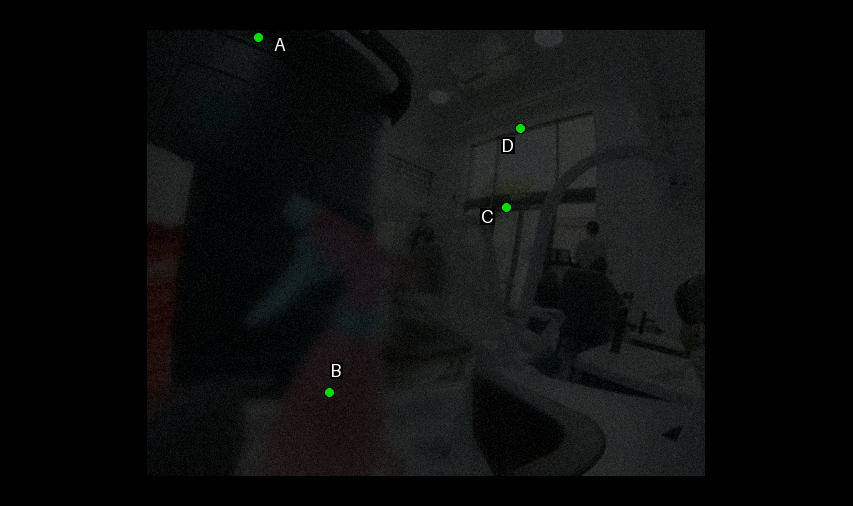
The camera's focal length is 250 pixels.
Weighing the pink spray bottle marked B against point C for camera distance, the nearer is the pink spray bottle marked B.
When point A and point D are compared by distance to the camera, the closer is point A.
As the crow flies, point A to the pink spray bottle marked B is 43 cm.
